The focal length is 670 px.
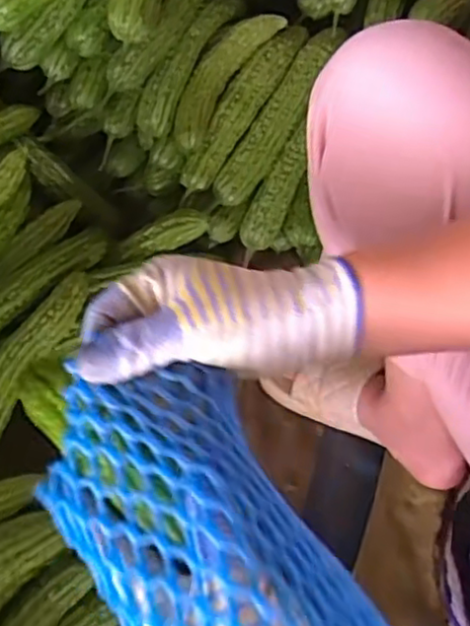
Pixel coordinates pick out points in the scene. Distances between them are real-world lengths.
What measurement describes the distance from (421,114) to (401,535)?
0.458 metres

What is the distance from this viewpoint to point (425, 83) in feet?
1.432

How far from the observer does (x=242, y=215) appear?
76.6 cm

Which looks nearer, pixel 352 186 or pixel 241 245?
pixel 352 186

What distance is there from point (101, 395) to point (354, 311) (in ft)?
0.444

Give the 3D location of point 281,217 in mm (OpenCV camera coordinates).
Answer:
(53, -109, 750)

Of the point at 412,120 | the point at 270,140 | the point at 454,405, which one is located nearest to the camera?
the point at 412,120

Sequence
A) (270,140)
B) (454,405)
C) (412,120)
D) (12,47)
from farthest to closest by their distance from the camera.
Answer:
(270,140), (12,47), (454,405), (412,120)

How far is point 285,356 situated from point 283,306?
1.03 inches

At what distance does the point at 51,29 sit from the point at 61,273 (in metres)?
0.248

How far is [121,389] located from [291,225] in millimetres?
465

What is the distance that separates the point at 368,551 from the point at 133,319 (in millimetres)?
464

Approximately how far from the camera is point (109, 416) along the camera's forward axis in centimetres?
32.3

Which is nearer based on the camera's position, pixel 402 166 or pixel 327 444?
pixel 402 166

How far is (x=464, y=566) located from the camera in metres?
0.623

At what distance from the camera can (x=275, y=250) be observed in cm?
80.5

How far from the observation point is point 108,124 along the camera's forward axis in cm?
72.8

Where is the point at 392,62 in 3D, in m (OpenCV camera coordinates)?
(0.107, -0.170, 0.442)

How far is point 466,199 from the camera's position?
434 millimetres

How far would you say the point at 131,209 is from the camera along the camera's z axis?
0.794 m

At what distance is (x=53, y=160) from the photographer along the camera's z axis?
728 millimetres

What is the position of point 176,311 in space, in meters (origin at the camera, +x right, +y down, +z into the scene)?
(-0.029, -0.001, 0.331)

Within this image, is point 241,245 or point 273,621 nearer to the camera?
point 273,621
